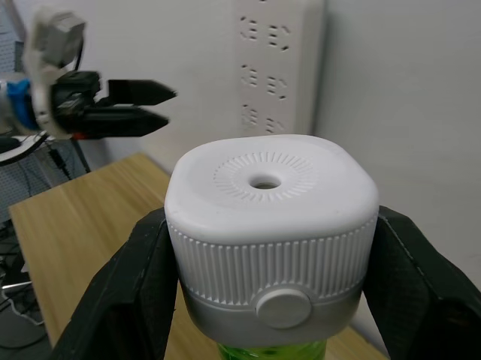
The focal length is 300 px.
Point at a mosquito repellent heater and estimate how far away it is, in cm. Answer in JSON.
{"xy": [270, 225], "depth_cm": 6.4}
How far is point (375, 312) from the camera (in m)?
0.077
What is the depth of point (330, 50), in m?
0.198
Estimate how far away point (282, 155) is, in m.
0.095
